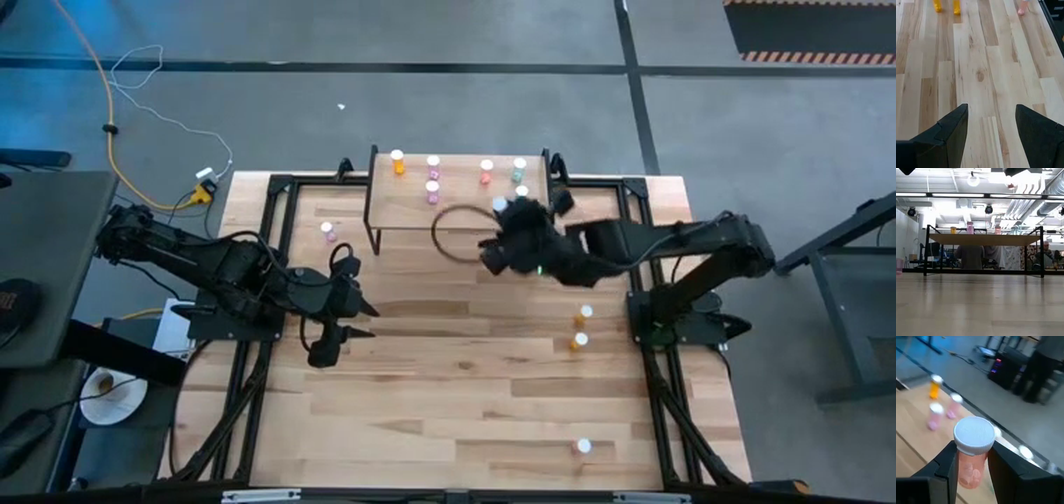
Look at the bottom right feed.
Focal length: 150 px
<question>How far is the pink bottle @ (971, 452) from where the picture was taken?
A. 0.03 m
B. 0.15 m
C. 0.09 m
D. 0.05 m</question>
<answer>C</answer>
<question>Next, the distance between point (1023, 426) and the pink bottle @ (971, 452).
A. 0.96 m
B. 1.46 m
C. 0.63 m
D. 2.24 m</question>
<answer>D</answer>
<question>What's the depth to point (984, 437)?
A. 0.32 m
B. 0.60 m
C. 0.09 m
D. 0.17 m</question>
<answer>C</answer>
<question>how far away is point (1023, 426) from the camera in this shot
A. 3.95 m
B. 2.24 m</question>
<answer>B</answer>
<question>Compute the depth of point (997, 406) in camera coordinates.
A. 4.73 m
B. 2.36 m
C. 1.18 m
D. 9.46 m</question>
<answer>B</answer>
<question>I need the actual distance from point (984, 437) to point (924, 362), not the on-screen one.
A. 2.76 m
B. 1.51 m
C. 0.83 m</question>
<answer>A</answer>
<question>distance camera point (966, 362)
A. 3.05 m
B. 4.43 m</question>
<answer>A</answer>
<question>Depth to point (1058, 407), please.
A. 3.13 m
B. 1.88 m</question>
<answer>A</answer>
